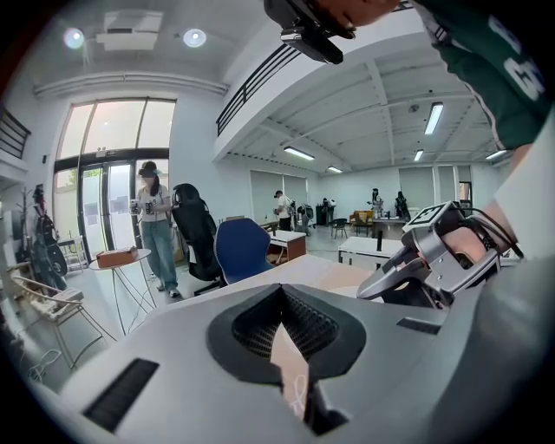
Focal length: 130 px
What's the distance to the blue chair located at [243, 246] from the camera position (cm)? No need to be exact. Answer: about 93 centimetres
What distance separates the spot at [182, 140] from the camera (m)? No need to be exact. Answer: about 2.56 metres
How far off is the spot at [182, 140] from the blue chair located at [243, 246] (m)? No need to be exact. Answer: about 3.53 metres
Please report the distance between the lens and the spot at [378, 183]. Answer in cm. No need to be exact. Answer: about 428 centimetres
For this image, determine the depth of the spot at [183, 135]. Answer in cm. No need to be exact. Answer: about 255 centimetres
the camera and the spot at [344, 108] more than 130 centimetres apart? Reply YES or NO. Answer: YES
